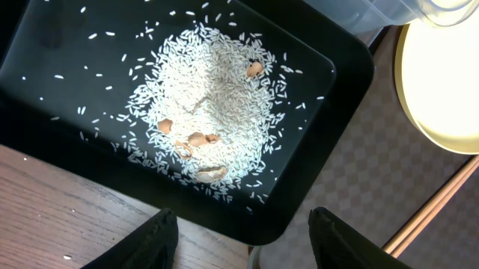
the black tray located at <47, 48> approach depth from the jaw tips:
128 millimetres
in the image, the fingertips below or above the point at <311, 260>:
above
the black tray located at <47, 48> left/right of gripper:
left
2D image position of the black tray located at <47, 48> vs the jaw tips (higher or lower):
higher
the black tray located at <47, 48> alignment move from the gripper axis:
left by 152 millimetres and up by 50 millimetres
